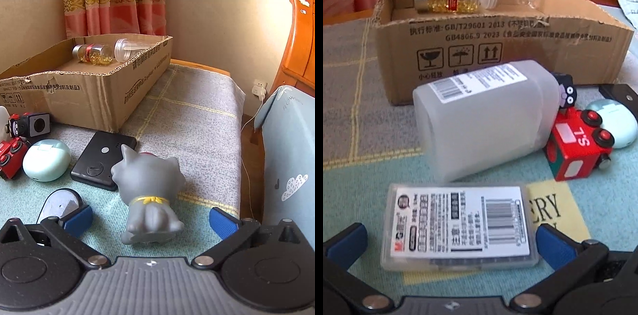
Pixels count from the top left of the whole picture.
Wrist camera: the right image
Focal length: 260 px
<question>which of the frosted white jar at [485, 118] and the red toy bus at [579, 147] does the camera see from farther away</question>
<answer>red toy bus</answer>
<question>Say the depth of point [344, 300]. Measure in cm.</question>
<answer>5.4</answer>
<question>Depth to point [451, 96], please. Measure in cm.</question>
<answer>13.1</answer>
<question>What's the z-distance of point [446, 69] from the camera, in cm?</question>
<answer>19.7</answer>
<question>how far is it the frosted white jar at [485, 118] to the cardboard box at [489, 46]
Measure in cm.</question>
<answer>8.5</answer>
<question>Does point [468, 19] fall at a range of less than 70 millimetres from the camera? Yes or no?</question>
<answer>no</answer>
